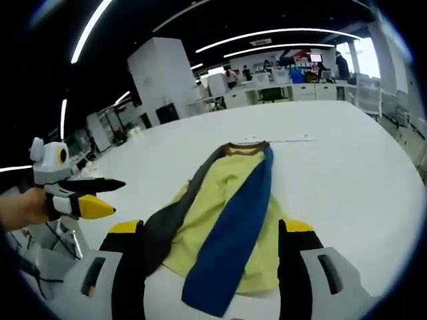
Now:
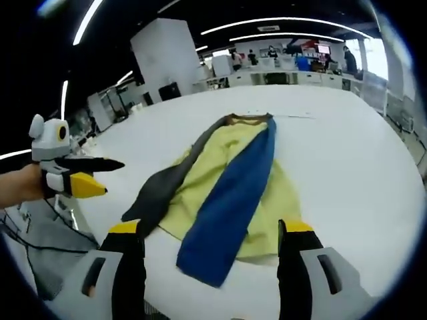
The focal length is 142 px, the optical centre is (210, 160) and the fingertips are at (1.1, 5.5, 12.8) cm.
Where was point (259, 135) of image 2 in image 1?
[256, 169]
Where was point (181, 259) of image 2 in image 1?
[185, 294]
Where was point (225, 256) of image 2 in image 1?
[226, 290]
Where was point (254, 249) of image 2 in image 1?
[251, 286]
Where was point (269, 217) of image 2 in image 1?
[264, 257]
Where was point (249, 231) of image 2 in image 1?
[246, 271]
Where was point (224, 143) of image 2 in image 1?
[221, 178]
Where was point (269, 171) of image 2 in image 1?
[265, 209]
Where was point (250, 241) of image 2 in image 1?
[247, 278]
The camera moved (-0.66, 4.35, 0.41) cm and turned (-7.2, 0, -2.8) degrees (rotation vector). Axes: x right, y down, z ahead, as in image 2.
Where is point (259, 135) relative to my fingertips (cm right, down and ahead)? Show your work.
In image 1: (256, 169)
Lens distortion: too large to triangulate
Estimated depth ~ 30.7 cm
Right of the camera ~ 11.0 cm
Down from the camera ~ -5.6 cm
Offset = (right, down, depth) - fingertips = (11.0, -5.6, 30.7) - (1.1, 5.5, 12.8) = (9.9, -11.1, 17.9) cm
Between the fingers? no
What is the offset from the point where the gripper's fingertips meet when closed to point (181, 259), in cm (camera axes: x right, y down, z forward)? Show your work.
In image 1: (185, 294)
Lens distortion: too large to triangulate
Estimated depth ~ 15.4 cm
Right of the camera ~ -4.0 cm
Down from the camera ~ 13.5 cm
Offset = (right, down, depth) - fingertips = (-4.0, 13.5, 15.4) - (1.1, 5.5, 12.8) = (-5.1, 8.0, 2.6) cm
Between the fingers? no
